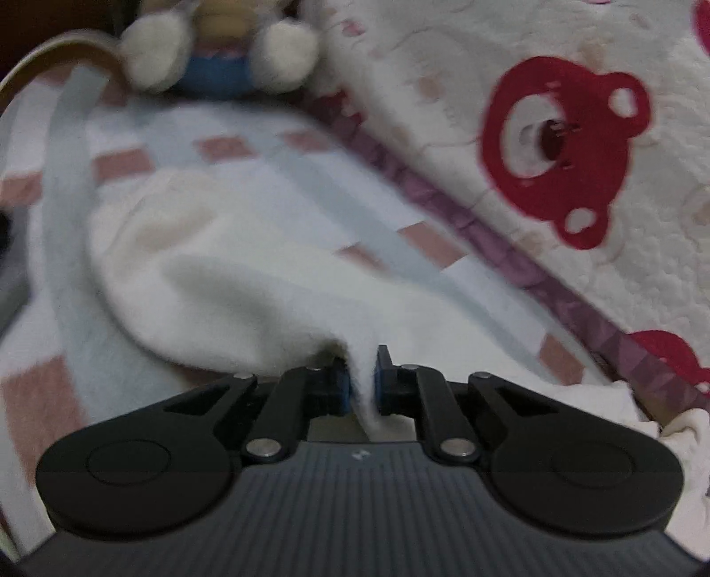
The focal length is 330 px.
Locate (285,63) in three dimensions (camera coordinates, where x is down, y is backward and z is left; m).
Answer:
(-0.315, -0.402, 0.108)

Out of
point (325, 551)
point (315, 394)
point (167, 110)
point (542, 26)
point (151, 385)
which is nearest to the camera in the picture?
point (325, 551)

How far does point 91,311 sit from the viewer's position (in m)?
0.154

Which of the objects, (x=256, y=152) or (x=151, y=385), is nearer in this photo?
(x=151, y=385)

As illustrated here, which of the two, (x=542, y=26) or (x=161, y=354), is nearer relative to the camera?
(x=161, y=354)

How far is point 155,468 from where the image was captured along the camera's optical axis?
47mm

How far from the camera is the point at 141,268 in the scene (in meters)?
0.163

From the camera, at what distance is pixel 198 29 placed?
0.323 m

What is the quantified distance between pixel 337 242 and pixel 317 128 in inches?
11.38

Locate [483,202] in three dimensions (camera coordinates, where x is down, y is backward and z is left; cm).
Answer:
(-9.5, -38.6, -15.6)

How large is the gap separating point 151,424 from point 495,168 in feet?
1.395

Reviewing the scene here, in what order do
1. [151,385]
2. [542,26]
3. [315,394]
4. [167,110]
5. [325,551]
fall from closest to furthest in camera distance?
[325,551] < [315,394] < [151,385] < [542,26] < [167,110]

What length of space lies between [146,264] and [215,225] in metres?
0.067

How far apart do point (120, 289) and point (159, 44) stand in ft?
1.186

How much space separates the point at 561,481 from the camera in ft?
0.147

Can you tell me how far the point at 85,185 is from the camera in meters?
0.217

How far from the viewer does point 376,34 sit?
0.405 m

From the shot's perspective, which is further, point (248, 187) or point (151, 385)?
point (248, 187)

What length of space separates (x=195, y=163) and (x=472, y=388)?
33.5 cm

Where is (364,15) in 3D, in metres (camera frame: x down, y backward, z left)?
(-0.415, -0.400, -0.009)

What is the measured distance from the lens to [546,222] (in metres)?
0.356

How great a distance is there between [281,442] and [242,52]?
20.58 inches

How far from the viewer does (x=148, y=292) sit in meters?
0.157
